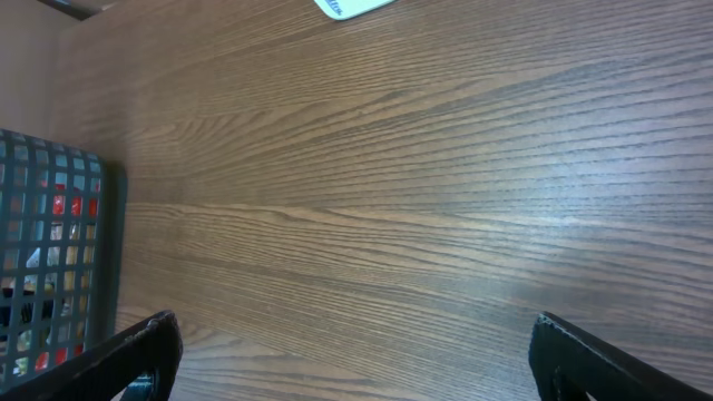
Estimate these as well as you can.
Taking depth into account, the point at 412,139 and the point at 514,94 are 0.095 m apart.
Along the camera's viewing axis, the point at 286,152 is 0.427 m out.
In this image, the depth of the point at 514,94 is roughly 0.303 m.
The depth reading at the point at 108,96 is 0.666 m.
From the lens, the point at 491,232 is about 0.303 m away.
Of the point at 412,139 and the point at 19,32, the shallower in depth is the point at 412,139.
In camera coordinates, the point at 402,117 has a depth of 0.354 m.
